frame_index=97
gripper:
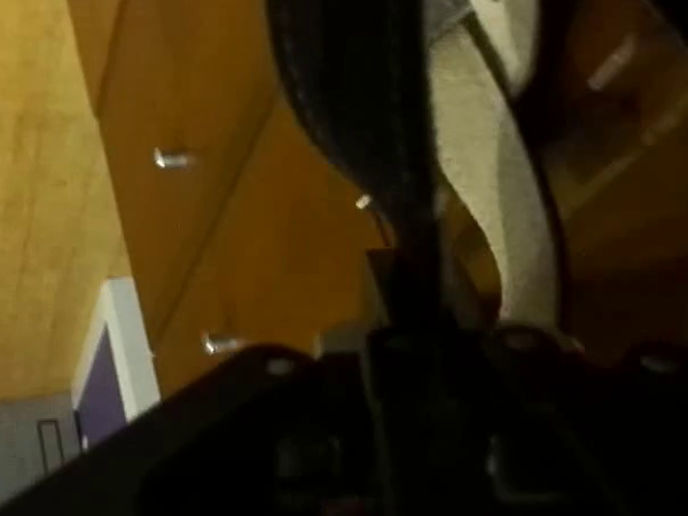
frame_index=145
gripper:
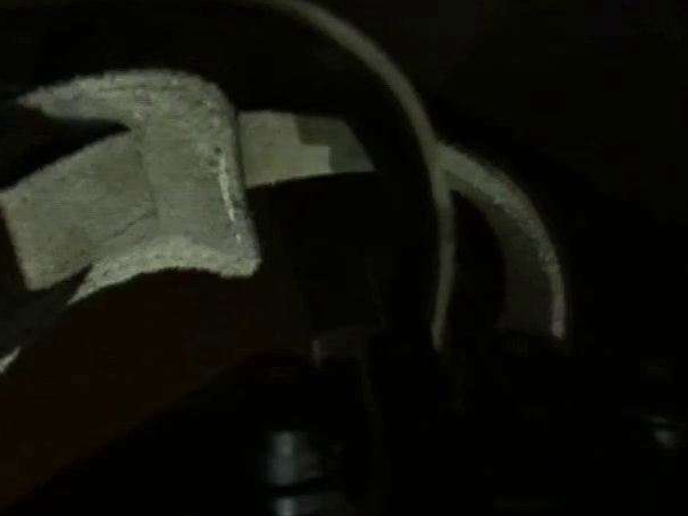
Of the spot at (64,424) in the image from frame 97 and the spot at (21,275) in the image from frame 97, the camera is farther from the spot at (64,424) in the image from frame 97.
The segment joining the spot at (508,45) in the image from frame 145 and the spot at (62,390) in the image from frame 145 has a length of 25 cm.
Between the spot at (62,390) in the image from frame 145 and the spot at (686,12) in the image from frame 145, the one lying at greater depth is the spot at (686,12) in the image from frame 145.
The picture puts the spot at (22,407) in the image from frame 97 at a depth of 350 cm.
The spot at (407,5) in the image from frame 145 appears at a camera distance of 39 cm.
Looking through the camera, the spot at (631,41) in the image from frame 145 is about 38 cm away.
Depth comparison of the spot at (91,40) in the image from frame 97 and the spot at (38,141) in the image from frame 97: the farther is the spot at (38,141) in the image from frame 97.
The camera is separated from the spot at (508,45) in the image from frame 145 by 40 cm.
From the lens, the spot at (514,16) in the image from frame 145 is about 39 cm away.
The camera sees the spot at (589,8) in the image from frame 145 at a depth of 37 cm.
